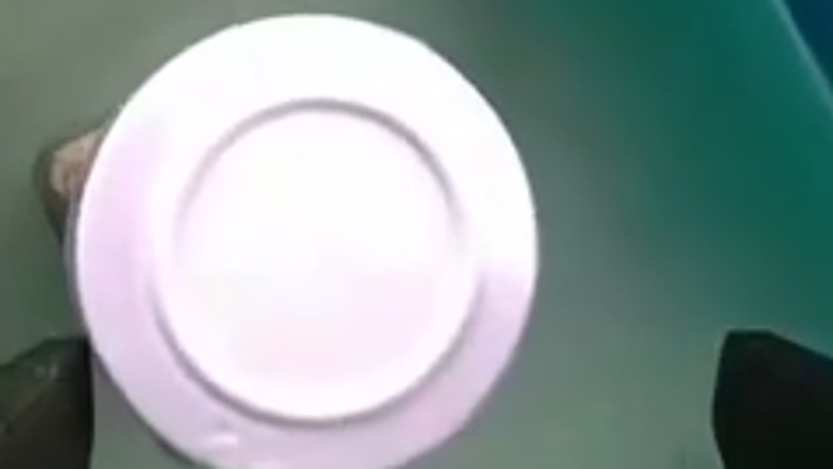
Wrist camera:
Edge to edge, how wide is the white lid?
Around 4.5 centimetres.
